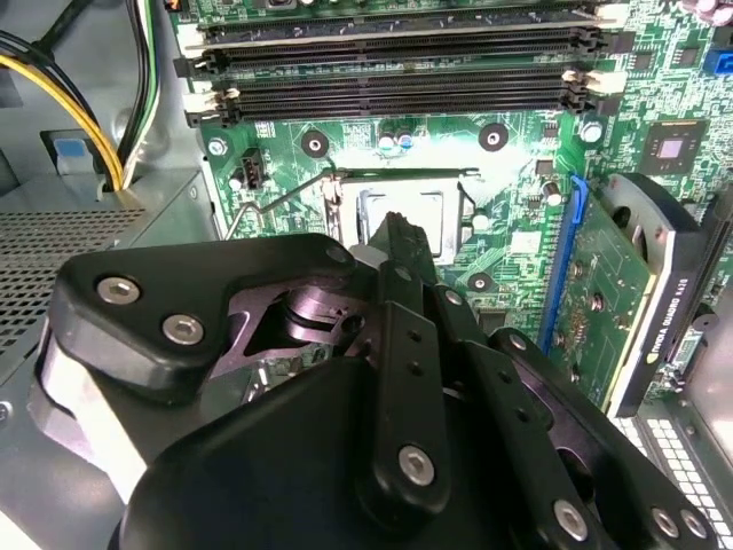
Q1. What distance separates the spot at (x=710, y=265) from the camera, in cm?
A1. About 20.6 cm.

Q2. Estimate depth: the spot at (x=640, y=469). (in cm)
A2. About 8.9 cm.

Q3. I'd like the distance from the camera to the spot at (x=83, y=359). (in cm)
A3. About 6.9 cm.

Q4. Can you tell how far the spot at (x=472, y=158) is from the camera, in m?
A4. About 0.193 m.

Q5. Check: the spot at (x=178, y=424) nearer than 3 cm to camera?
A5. No.

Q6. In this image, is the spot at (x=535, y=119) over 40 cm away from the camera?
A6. No.

